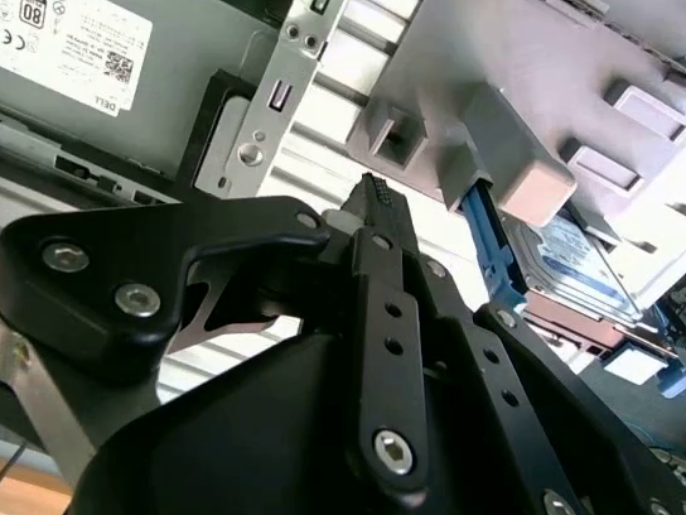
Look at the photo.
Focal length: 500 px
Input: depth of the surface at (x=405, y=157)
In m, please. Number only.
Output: 0.331
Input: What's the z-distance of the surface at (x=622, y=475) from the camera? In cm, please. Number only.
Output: 8.2
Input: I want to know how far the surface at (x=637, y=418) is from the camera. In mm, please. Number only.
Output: 1728
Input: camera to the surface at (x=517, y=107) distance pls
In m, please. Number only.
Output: 0.342
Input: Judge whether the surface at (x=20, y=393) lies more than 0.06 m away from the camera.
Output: yes
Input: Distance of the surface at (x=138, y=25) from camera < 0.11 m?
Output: no
